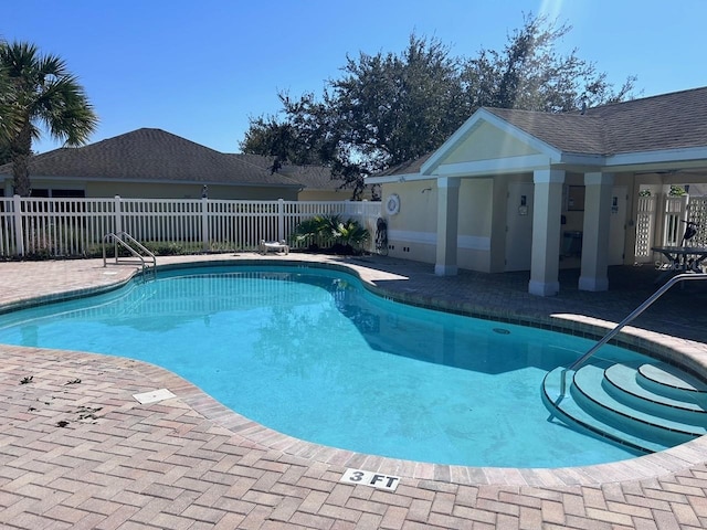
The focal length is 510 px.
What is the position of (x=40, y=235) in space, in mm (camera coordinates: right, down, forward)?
(-9341, -873, 15164)

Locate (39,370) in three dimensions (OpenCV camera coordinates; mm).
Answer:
(-3313, 1112, 5359)

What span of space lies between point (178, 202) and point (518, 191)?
35.8ft

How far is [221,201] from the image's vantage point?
1778cm

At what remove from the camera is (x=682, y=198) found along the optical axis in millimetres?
15117

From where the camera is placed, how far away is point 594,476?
3.26 m

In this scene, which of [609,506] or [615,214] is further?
[615,214]

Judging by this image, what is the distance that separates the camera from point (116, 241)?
48.2 ft

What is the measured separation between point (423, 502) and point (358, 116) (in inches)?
912

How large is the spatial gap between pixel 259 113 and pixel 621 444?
2716 cm

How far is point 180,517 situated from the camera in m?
2.76

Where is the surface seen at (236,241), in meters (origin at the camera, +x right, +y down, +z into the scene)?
(-4.17, -0.85, 18.19)

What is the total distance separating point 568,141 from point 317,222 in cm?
1023

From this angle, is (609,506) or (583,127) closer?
(609,506)

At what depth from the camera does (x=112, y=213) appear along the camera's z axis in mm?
16156

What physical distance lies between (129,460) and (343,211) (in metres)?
16.2

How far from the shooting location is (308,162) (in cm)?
2819

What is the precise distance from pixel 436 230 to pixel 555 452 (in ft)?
31.7

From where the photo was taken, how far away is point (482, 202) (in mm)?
12742

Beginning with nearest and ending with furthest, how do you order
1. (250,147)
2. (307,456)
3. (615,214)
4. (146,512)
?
1. (146,512)
2. (307,456)
3. (615,214)
4. (250,147)

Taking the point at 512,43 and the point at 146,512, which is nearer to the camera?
the point at 146,512

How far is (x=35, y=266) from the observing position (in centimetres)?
1362

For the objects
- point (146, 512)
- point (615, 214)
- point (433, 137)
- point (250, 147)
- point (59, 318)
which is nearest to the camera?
point (146, 512)
